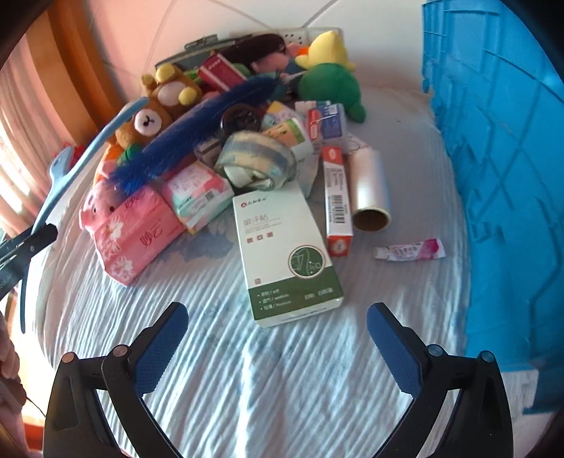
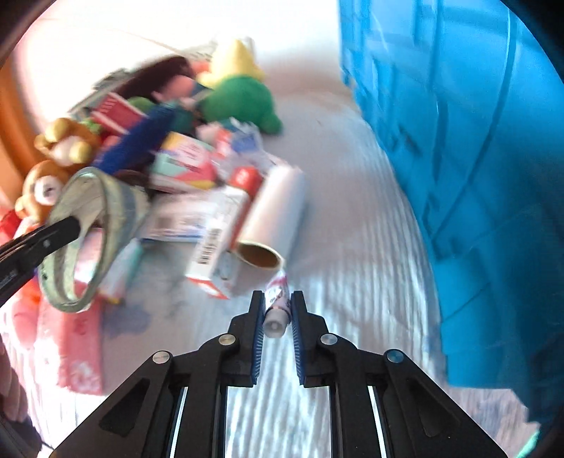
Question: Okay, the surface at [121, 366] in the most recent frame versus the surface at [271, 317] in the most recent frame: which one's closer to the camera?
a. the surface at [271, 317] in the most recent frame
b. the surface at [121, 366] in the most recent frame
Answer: a

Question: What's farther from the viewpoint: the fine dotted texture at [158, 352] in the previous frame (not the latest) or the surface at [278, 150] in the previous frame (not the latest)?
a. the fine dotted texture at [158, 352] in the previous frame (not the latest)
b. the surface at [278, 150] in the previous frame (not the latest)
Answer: b

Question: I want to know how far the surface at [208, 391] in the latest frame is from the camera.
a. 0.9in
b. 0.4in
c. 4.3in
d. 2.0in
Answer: d

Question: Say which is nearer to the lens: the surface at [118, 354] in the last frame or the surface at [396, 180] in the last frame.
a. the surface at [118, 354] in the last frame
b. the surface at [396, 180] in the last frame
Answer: a

